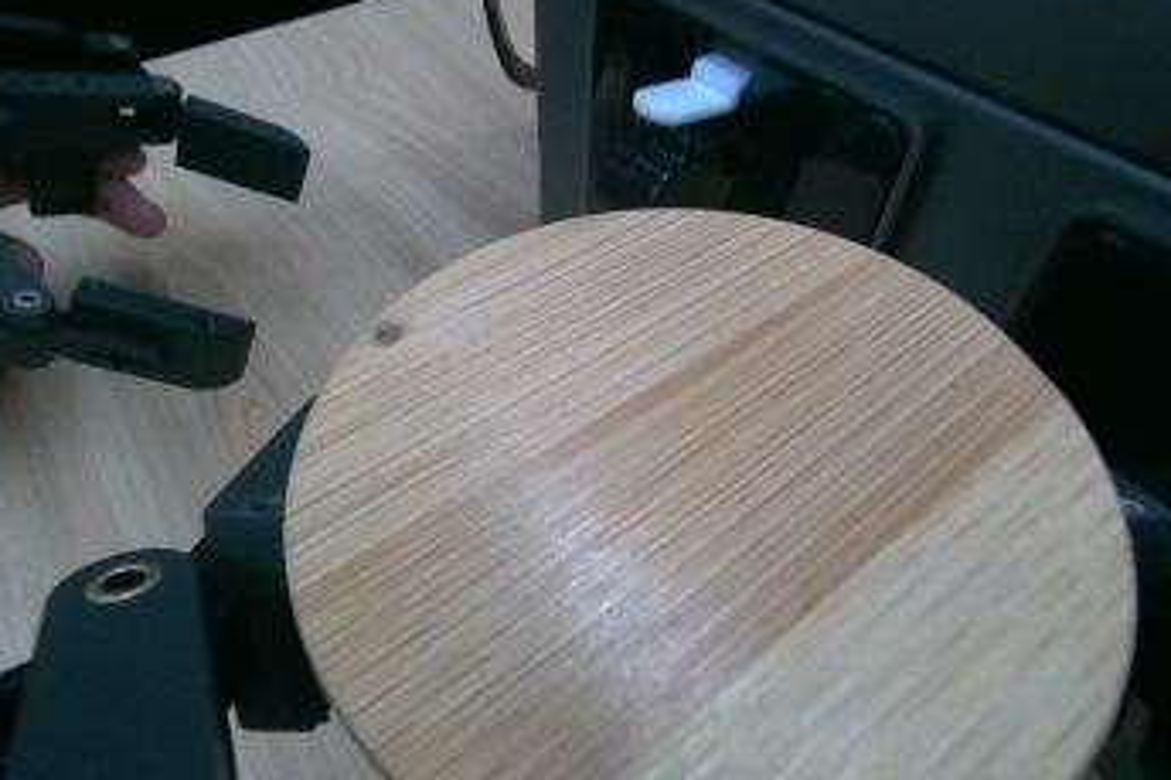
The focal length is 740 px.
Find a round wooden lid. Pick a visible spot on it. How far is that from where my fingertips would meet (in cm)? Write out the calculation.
Where the fingertips would meet: at (643, 414), depth ≈ 11.2 cm
Round wooden lid: at (706, 509), depth ≈ 6.9 cm
Ahead = object depth − fingertip depth = 6.9 − 11.2 = -4.3 cm
Right of the fingertips ≈ 0.3 cm
Down from the fingertips ≈ 0.6 cm
Total distance = √(ahead² + right² + down²) = √((-4.3)² + 0.3² + 0.6²) = 4.4 cm
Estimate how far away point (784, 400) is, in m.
0.077
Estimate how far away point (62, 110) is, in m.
0.194
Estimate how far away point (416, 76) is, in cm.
37.1
